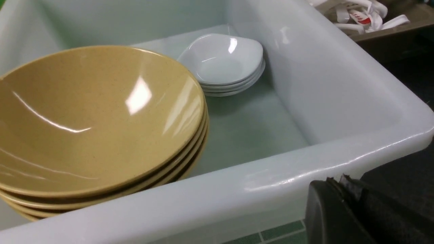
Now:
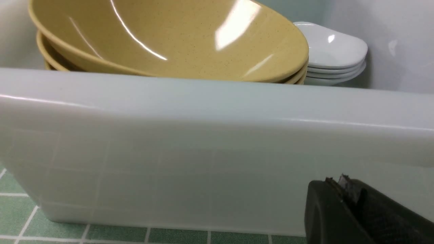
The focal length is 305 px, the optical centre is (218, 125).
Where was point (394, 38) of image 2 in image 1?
[278, 42]
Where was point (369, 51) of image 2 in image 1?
[264, 50]
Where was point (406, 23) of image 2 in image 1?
[282, 30]
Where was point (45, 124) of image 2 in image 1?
out of view
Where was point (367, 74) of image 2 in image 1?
[268, 71]
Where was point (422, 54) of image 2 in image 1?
[298, 58]
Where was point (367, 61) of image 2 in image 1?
[265, 59]
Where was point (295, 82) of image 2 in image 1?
[198, 142]
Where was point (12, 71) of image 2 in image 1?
out of view
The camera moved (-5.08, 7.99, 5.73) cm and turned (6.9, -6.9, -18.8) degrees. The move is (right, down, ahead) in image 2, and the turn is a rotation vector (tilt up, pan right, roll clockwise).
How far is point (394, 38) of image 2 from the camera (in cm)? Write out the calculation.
In image 1: (278, 42)
Lens distortion: small
Corrected for the turn = (278, 42) rotated by (-6.9, 6.9, 18.8) degrees = (333, 107)
Shift in y = 107 - 38 = 69 px
Pixels from centre = 107 - 125 = -18 px
Depth = (focal length * move down - pixels from centre * move ahead) / shift = (305 * 7.99 - (-18) * 5.73) / 69 = (2436.95 - (-103.14)) / 69 = 2540.09 / 69 = 36.8 cm
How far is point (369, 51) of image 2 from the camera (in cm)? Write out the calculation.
In image 1: (264, 50)
Lens distortion: small
Corrected for the turn = (264, 50) rotated by (-6.9, 6.9, 18.8) degrees = (317, 111)
Shift in y = 111 - 51 = 60 px
Pixels from centre = 111 - 125 = -14 px
Depth = (focal length * move down - pixels from centre * move ahead) / shift = (305 * 7.99 - (-14) * 5.73) / 60 = (2436.95 - (-80.22)) / 60 = 2517.17 / 60 = 42.0 cm
